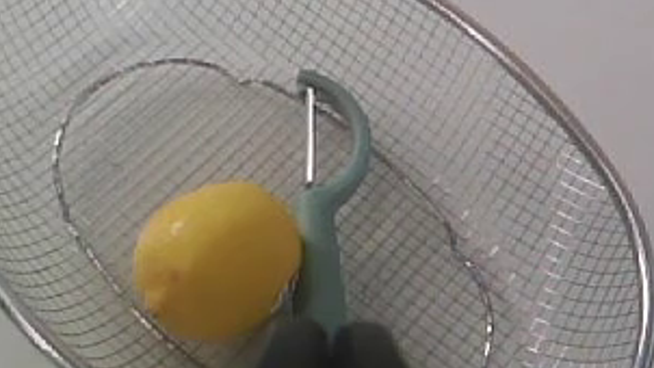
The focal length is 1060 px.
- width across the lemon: 6.3 cm
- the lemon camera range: 39.0 cm
